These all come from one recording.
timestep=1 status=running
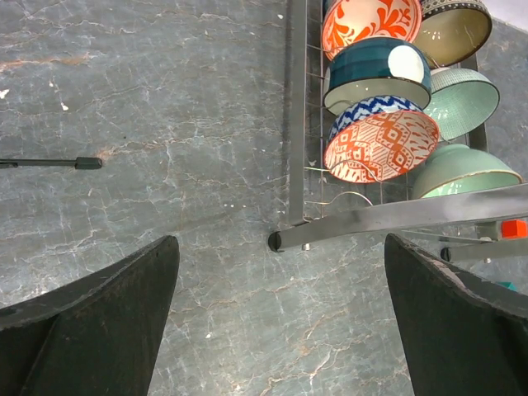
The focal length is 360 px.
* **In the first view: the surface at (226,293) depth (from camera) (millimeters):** 363
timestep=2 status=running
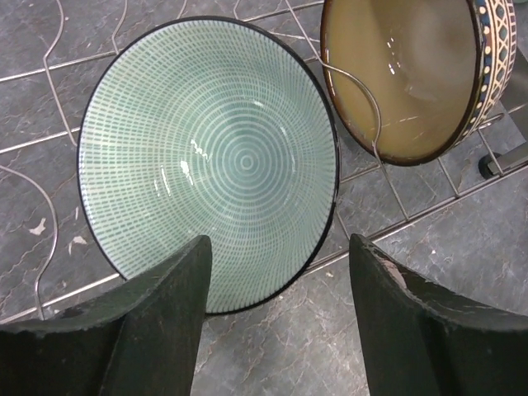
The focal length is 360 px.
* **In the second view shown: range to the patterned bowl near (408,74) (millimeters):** 201
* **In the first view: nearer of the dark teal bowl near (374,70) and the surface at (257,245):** dark teal bowl near (374,70)
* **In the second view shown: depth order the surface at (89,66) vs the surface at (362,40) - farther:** surface at (89,66)
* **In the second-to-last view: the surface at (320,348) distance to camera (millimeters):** 387
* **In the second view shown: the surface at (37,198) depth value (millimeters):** 229
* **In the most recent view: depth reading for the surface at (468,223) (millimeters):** 258
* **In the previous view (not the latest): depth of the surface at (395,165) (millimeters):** 405
